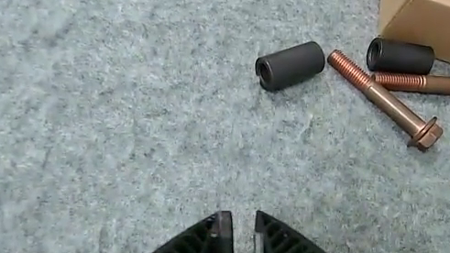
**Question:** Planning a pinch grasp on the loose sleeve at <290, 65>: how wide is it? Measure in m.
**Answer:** roughly 0.020 meters

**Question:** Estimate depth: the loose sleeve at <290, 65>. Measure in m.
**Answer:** roughly 0.224 meters

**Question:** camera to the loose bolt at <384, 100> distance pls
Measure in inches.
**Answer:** roughly 8.9 inches

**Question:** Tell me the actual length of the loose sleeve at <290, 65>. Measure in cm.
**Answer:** roughly 3.9 centimeters

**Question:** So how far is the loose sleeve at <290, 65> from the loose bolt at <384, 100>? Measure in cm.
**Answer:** roughly 5.5 centimeters

